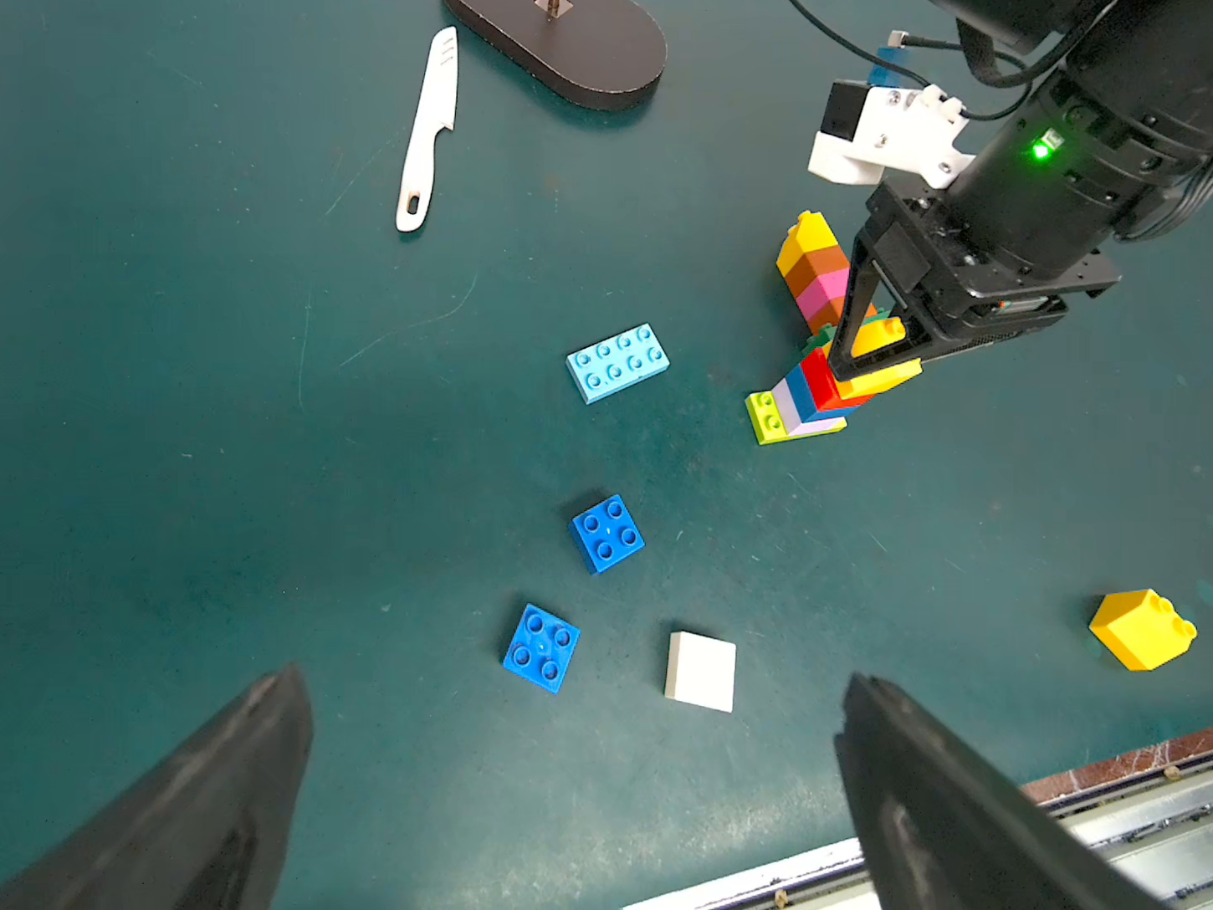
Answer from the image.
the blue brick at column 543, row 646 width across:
3.2 cm.
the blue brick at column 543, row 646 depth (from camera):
30.0 cm.
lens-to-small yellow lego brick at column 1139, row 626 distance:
34.2 cm.
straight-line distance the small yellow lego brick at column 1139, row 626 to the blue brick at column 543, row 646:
36.4 cm.
